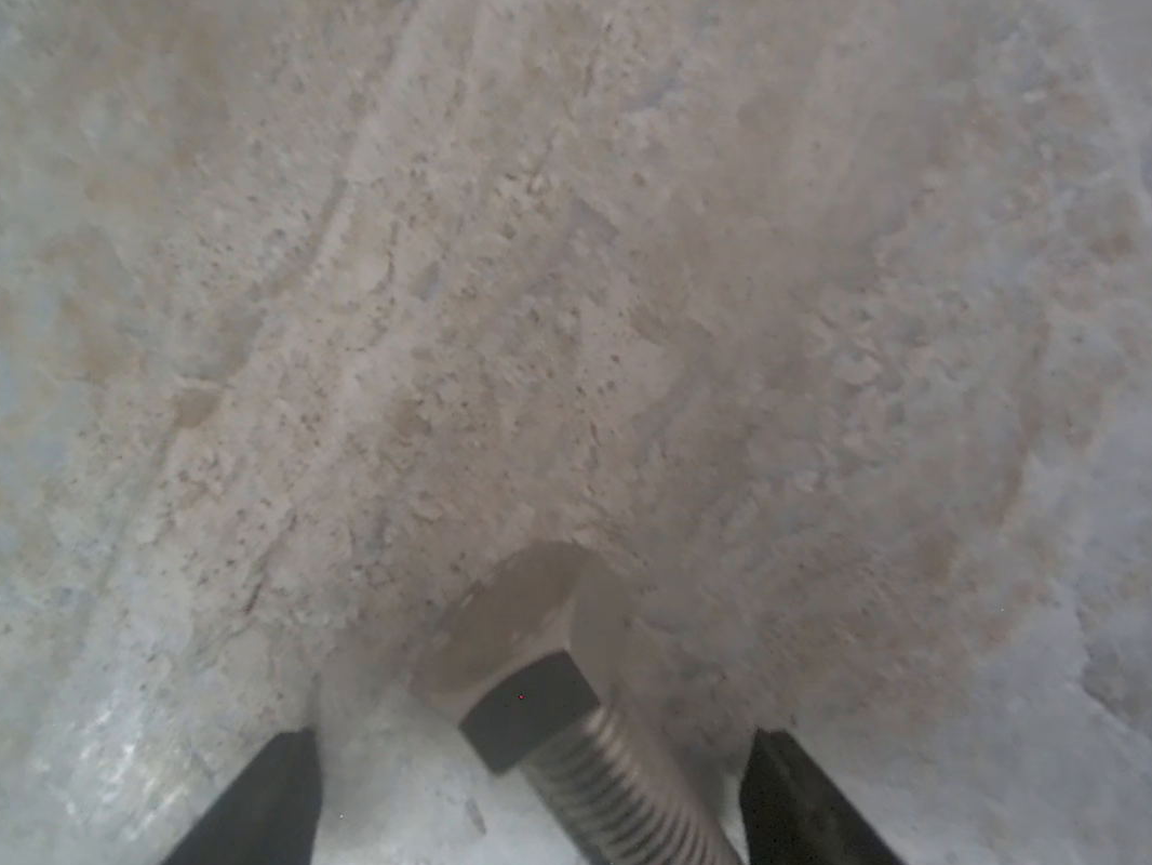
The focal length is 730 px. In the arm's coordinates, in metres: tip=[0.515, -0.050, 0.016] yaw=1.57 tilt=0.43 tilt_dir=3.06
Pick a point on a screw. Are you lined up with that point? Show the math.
Screw: at (631, 829)
Spot straight below the gripper: (524, 769)
Gap right in the picture ≈ 0.013 m
Gap up in the picture ≈ -0.003 m
Picture right, in the arm's axes = (cos(yaw), sin(yaw)) = (cos(1.57), sin(1.57)) = (0.001, 1.000)
Picture up, in the arm's axes = (-sin(yaw), cos(yaw)) = (-1.000, 0.001)
Move = gap right · picture right + gap up · picture up = 0.013 · (0.001, 1.000) + (-0.003) · (-1.000, 0.001) = (0.003, 0.013) m
New position = tip + move = (0.515, -0.050) + (0.003, 0.013) = (0.518, -0.037) m
Length of the move = √(0.003² + 0.013²) = 0.013 m
Lined up (within 0.02 m)? 0.013 < 0.02, so yes
